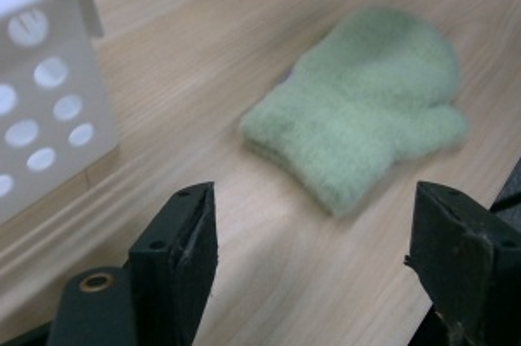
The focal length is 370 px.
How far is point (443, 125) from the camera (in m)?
0.186
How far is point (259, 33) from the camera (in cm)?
20.4
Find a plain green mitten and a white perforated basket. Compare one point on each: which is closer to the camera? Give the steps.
Plain green mitten: pixel (357, 113), depth ≈ 16.7 cm
White perforated basket: pixel (19, 122), depth ≈ 10.5 cm
Comparison: 10.5 < 16.7
Closer to the camera: white perforated basket
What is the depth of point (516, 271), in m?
0.067
